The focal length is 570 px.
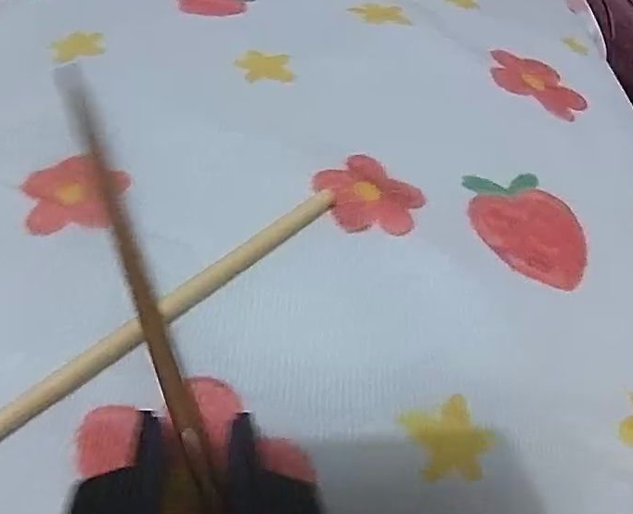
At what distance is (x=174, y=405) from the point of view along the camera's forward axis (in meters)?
0.13

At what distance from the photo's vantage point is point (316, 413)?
13.6 centimetres

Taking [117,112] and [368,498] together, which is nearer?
[368,498]

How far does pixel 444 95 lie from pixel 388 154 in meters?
0.06

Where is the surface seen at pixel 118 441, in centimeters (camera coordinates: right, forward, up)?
(-4.5, 12.1, -4.3)

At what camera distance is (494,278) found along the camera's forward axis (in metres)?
0.17

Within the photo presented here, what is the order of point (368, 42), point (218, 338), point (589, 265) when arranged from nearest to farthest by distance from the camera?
1. point (218, 338)
2. point (589, 265)
3. point (368, 42)

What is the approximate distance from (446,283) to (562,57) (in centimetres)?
20.0

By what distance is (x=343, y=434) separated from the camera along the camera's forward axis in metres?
0.13

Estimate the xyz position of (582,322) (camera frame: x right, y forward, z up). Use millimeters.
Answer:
(88, 172, -19)

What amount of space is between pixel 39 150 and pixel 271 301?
0.10m

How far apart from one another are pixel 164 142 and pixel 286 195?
46mm

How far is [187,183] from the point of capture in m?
0.18

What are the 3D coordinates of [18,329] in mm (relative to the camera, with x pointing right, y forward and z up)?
(-77, 133, -19)

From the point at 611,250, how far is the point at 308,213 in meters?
0.12

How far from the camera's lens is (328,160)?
0.639 feet

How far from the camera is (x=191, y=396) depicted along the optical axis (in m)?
0.13

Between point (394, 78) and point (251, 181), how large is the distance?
0.09m

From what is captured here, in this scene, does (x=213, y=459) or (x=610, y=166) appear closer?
(x=213, y=459)

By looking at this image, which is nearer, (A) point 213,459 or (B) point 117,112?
(A) point 213,459

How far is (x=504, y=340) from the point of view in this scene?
16.1cm

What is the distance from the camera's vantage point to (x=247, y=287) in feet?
0.51

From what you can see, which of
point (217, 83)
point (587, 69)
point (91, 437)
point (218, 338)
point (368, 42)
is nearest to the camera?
point (91, 437)
